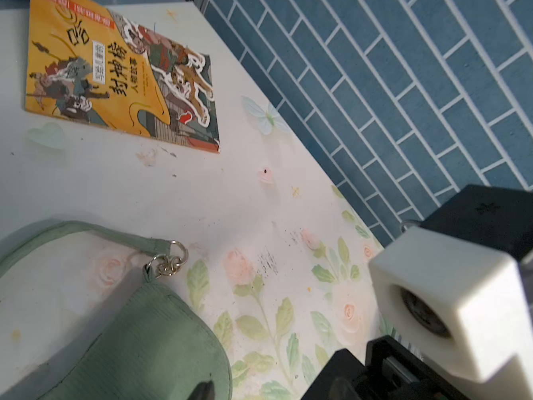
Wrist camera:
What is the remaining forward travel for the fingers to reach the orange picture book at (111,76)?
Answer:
13.0 in.
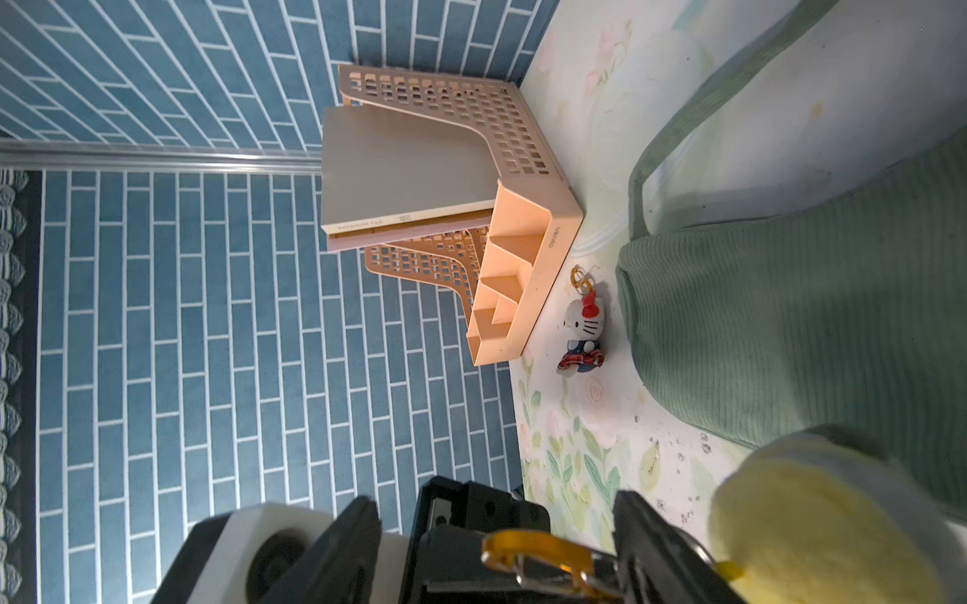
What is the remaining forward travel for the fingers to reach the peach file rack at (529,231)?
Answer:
15.8 in.
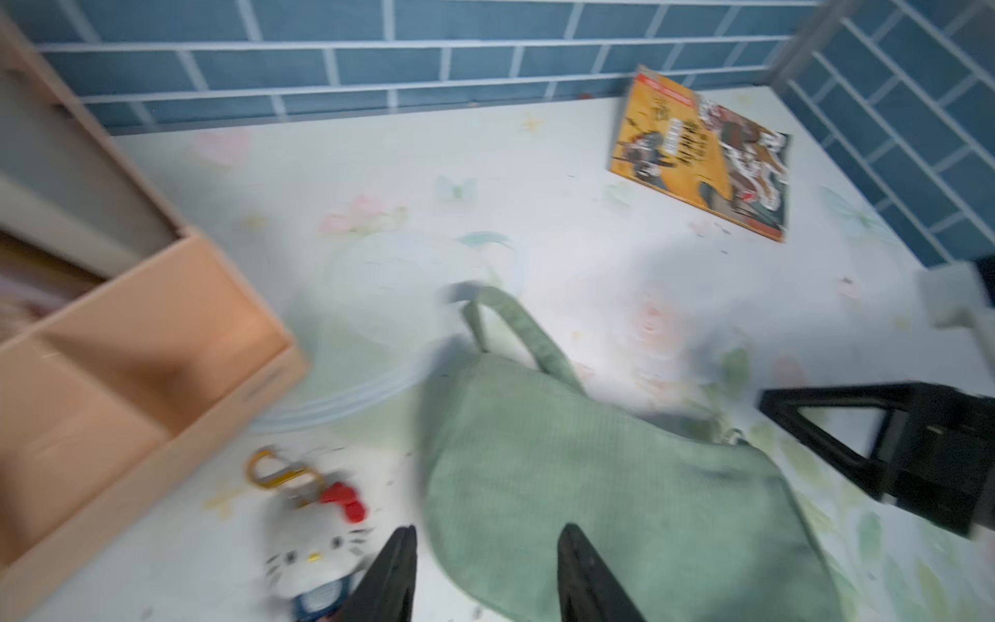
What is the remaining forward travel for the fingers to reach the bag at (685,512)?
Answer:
3.4 in.
